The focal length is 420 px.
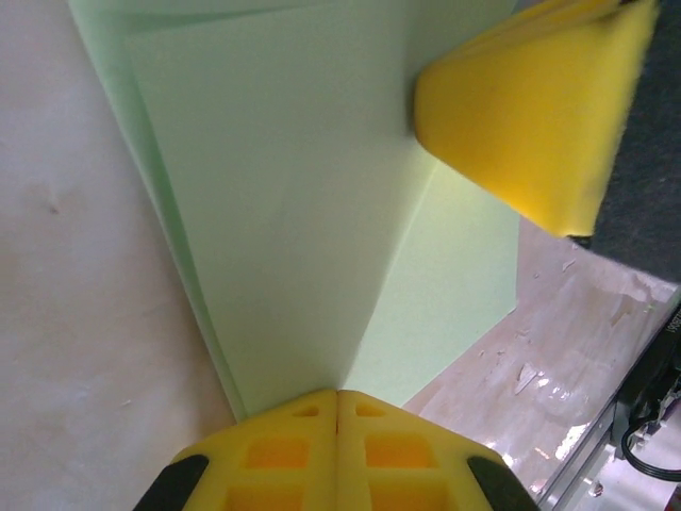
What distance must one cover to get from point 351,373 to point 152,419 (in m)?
0.044

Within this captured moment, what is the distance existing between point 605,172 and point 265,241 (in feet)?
0.177

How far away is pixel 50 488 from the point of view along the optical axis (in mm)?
62

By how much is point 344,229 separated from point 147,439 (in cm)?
5.1

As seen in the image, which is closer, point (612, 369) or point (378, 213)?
point (378, 213)

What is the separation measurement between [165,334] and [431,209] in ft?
0.211

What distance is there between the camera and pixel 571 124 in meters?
0.060

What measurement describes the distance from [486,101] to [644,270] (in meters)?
0.037

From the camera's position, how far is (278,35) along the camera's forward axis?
0.065 m

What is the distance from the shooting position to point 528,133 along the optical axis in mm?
66

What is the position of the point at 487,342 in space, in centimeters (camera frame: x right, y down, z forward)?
(5.1, 2.7, 13.7)

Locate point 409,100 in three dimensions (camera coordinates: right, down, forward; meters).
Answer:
(0.015, -0.032, 0.085)

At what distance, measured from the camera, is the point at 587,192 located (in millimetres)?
63

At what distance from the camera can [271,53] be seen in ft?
0.213

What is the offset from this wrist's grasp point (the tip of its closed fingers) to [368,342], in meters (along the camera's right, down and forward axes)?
(0.007, -0.015, 0.004)

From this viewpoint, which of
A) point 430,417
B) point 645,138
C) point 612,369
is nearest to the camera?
point 645,138

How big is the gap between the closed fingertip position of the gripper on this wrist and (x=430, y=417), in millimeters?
46

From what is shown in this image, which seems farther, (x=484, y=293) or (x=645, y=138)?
(x=484, y=293)

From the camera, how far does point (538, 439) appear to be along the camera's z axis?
197 mm

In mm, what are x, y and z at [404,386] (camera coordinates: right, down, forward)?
(19, 35, 113)

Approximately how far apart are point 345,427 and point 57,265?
0.051 meters

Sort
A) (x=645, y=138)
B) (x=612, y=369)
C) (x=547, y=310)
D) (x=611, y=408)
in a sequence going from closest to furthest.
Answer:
(x=645, y=138) < (x=547, y=310) < (x=612, y=369) < (x=611, y=408)

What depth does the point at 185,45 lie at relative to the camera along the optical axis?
5.7cm

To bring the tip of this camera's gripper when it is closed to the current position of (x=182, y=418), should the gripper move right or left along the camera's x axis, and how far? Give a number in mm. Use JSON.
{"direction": "left", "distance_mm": 27}

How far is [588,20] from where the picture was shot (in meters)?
0.055

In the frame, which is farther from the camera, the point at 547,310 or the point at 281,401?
the point at 547,310

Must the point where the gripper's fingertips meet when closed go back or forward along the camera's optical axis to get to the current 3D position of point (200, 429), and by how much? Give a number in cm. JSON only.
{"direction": "back", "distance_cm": 1.8}
